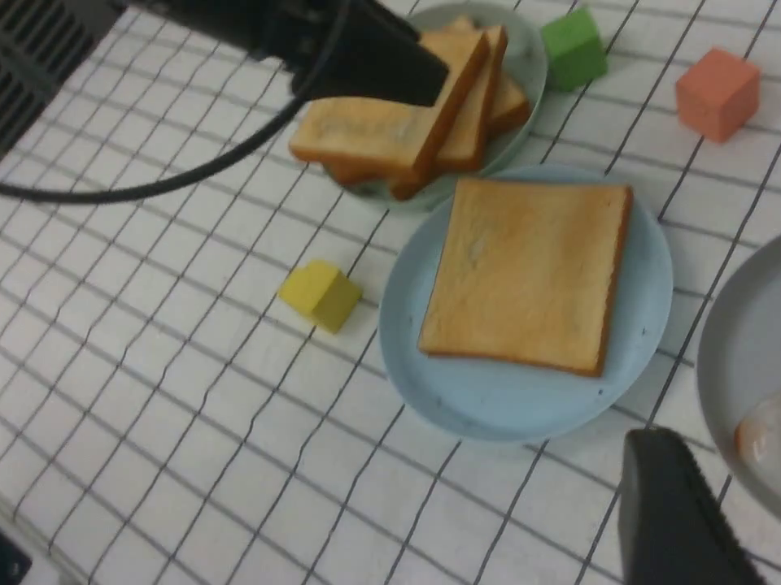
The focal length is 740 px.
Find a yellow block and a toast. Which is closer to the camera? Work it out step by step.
Yellow block: pixel (320, 293), depth ≈ 49.5 cm
Toast: pixel (519, 307), depth ≈ 44.7 cm
Compare the depths: 44.7 < 49.5
Closer: toast
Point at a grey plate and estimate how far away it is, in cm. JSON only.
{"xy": [776, 322], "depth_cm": 40.6}
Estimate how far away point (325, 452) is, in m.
0.48
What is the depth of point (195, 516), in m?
0.49
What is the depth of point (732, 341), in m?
0.41
